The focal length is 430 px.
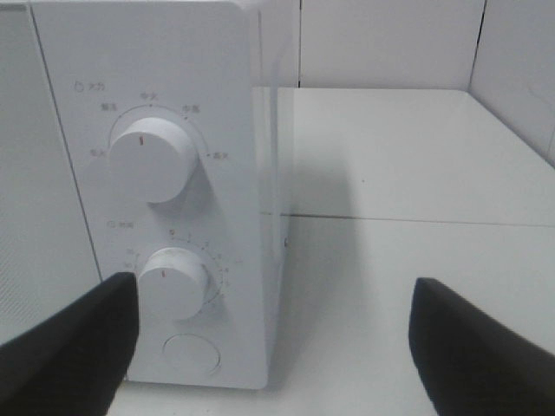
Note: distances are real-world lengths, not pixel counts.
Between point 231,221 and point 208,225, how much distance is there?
0.49 inches

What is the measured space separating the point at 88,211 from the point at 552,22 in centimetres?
68.7

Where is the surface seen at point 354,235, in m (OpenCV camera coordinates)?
(0.080, 0.046, 0.455)

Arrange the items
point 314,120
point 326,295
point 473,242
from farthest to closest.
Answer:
point 314,120 > point 473,242 > point 326,295

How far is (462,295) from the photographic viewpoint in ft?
1.227

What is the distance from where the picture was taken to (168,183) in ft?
0.643

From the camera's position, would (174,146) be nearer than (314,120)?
Yes

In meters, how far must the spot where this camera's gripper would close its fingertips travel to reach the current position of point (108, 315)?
0.045

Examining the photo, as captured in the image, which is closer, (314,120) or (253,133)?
(253,133)

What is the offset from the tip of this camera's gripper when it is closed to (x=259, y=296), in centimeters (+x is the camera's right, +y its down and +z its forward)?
(-1.0, 2.8, 12.3)

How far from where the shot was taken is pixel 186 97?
0.193 metres

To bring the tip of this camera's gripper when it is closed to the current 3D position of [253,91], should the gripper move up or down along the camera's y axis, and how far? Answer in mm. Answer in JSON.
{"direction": "up", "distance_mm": 76}

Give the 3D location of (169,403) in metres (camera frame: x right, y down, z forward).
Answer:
(-0.071, 0.139, 0.288)

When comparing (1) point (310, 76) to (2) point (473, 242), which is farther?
(1) point (310, 76)

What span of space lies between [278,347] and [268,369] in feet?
0.156

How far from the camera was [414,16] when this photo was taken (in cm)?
86.6

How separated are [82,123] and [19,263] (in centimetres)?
9.9

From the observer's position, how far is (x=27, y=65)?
0.192m

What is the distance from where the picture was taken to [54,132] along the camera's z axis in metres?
0.205

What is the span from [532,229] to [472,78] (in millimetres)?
546

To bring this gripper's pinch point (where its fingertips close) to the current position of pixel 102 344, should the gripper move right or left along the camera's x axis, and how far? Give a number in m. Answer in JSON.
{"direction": "left", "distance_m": 0.038}

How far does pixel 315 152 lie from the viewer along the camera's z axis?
2.120 feet

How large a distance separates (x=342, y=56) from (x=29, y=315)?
0.798 m

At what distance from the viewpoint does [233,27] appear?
18.0cm

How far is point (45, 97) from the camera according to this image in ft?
0.648

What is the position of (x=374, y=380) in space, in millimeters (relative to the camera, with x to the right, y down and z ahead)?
(66, 130, 299)

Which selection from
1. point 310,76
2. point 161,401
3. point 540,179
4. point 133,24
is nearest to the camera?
point 133,24
